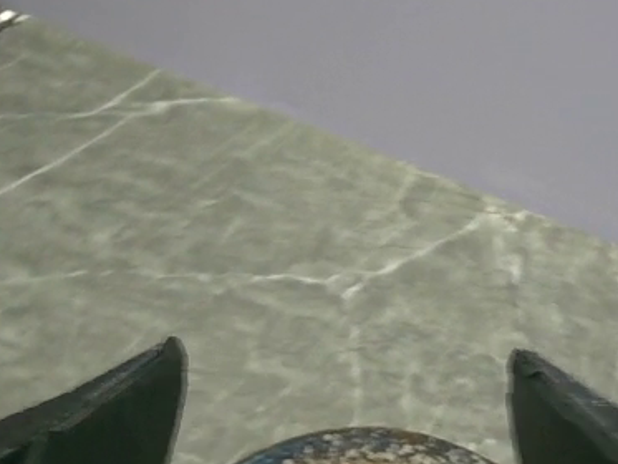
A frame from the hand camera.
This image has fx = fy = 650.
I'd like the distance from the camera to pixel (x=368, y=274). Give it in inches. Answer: about 18.4 inches
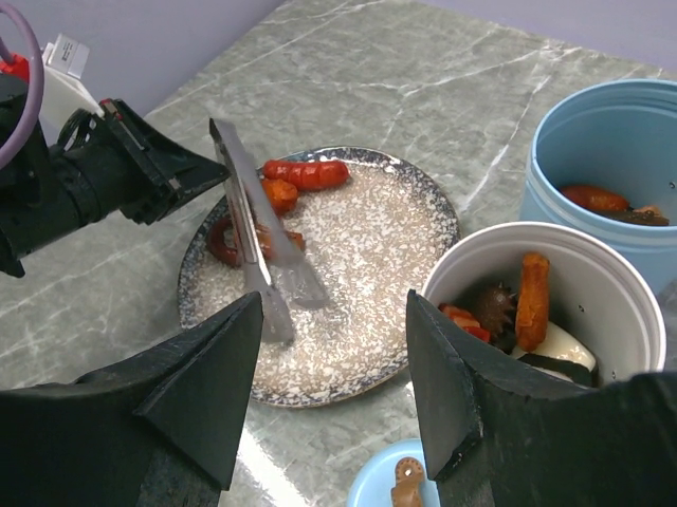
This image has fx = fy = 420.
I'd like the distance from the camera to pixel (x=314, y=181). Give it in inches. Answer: about 16.9 inches
